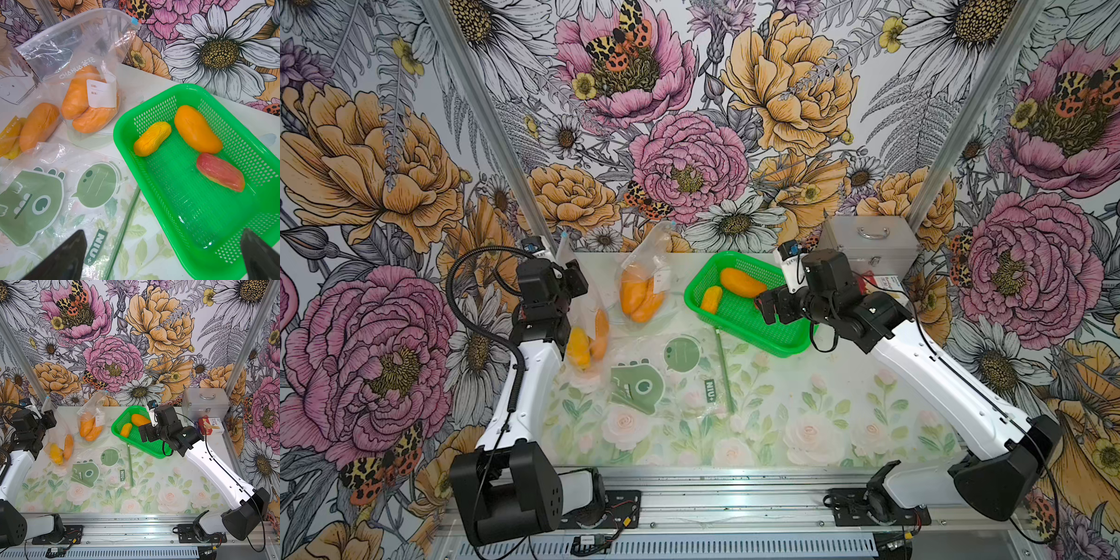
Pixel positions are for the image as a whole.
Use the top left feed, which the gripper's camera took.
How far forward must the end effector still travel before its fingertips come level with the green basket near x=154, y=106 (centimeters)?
35 cm.
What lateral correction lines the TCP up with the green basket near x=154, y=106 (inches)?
Approximately 1 in to the left.
